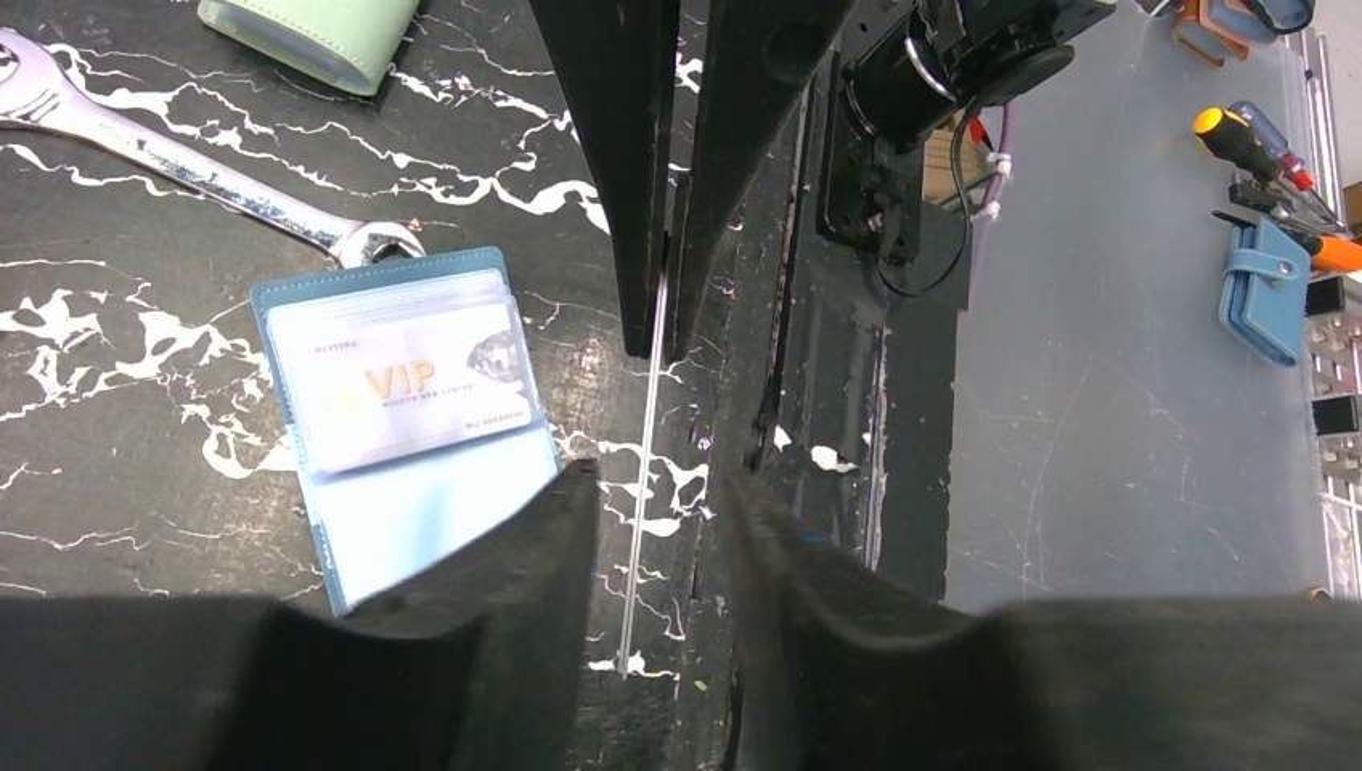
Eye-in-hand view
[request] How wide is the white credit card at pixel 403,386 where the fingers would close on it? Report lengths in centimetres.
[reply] Just about 5.4 cm.
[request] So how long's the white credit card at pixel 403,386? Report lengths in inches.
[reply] It's about 3.6 in long.
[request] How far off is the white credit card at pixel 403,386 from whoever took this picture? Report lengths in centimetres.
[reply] The camera is 28.3 cm from the white credit card at pixel 403,386.
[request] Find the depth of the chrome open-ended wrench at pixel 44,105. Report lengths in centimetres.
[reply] About 26.6 cm.
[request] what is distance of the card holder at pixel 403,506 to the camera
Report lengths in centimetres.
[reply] Its depth is about 28.3 cm.
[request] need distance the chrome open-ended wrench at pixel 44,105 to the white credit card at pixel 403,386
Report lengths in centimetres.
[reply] About 17.4 cm.
